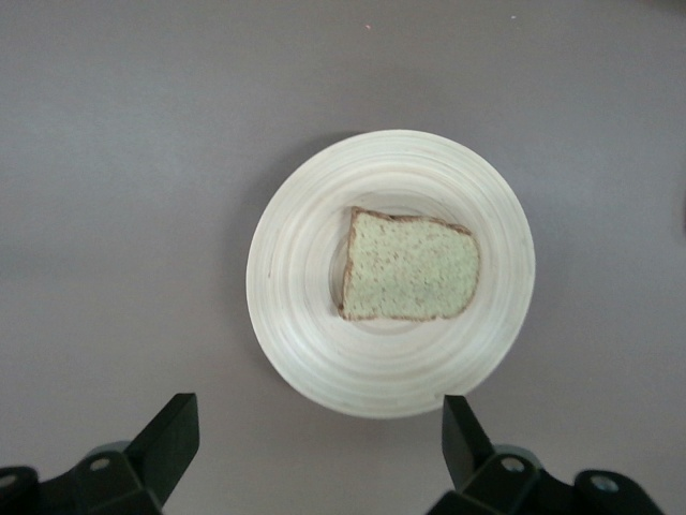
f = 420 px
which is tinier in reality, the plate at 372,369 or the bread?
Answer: the bread
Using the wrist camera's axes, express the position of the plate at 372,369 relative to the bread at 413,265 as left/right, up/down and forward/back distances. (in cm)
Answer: left by 4.1 cm, down by 11.6 cm, forward by 2.8 cm
